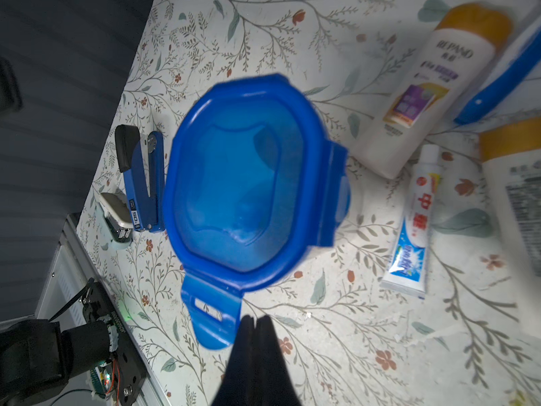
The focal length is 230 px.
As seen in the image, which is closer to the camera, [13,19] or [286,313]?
[286,313]

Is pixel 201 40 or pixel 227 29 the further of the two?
pixel 201 40

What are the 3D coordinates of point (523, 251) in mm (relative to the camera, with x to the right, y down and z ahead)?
(151, 27, 144)

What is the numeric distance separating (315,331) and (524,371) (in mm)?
134

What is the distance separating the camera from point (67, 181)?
1.589ft

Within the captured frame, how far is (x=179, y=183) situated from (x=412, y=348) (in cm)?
20.4

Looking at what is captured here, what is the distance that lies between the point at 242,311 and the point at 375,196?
18.0 cm

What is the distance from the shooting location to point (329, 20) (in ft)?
0.78

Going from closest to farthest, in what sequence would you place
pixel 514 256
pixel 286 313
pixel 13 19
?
pixel 514 256 < pixel 286 313 < pixel 13 19

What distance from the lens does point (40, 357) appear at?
0.905 ft

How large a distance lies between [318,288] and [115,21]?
1.897ft

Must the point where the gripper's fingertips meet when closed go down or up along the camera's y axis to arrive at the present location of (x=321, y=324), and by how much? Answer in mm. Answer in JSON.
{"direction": "down", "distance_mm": 56}

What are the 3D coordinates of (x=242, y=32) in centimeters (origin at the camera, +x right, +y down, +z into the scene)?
(-3.8, -20.9, 29.5)

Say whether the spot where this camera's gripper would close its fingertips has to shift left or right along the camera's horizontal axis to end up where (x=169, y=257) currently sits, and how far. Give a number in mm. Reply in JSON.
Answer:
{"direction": "left", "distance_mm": 142}

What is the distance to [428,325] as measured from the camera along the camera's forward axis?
0.586 ft

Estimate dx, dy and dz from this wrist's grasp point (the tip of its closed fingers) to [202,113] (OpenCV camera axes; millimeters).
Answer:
(-25, -85, 1)

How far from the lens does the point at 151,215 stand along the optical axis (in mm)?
322

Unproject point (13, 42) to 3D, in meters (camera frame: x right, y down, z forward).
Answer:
(-0.417, -0.242, 0.341)

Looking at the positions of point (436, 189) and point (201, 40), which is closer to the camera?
point (436, 189)

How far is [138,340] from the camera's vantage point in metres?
0.34

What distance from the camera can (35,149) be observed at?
42.0 centimetres

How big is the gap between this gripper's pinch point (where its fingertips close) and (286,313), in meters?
0.15

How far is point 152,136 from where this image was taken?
14.01 inches

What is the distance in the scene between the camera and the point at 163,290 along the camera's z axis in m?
0.32

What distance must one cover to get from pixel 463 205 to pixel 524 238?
0.04 meters

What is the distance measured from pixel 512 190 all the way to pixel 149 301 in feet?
1.34

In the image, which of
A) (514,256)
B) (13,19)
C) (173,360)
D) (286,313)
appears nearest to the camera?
(514,256)
